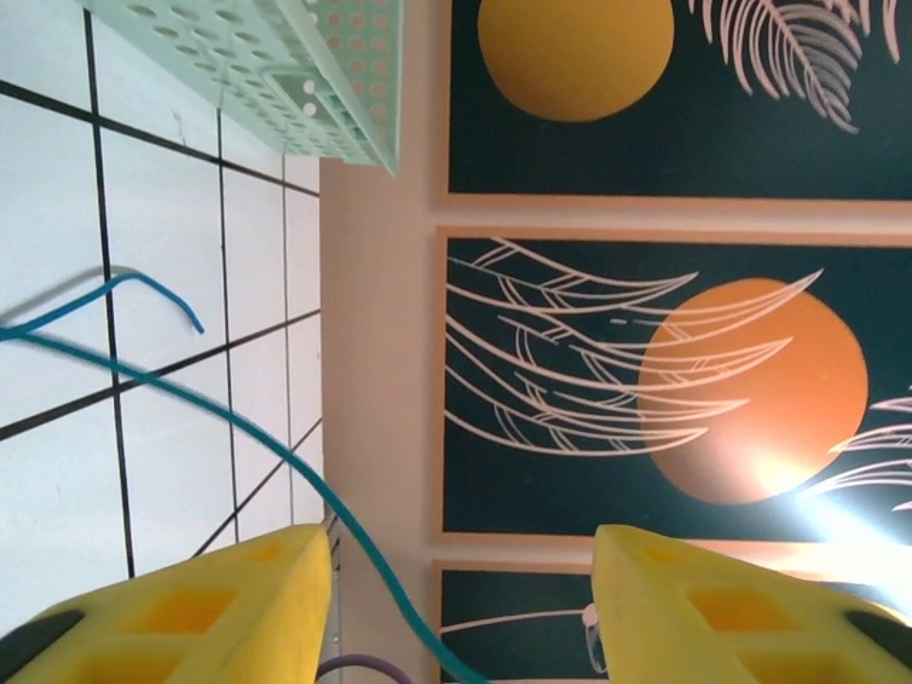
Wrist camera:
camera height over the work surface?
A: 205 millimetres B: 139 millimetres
B: 139 millimetres
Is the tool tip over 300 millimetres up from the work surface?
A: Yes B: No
B: No
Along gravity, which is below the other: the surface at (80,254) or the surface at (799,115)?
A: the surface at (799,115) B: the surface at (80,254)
B: the surface at (80,254)
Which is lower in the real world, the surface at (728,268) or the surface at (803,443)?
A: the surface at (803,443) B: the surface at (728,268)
B: the surface at (728,268)
